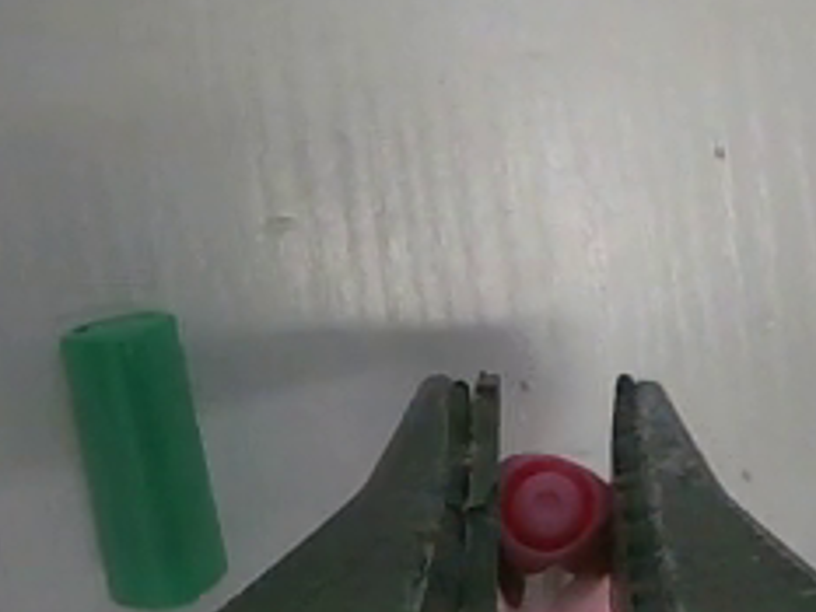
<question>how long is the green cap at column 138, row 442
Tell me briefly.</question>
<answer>Maybe 32 millimeters.</answer>
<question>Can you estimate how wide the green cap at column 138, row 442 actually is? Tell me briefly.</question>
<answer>12 millimeters or so.</answer>
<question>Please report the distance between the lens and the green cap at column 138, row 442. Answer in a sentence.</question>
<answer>I'd estimate 144 millimeters.</answer>
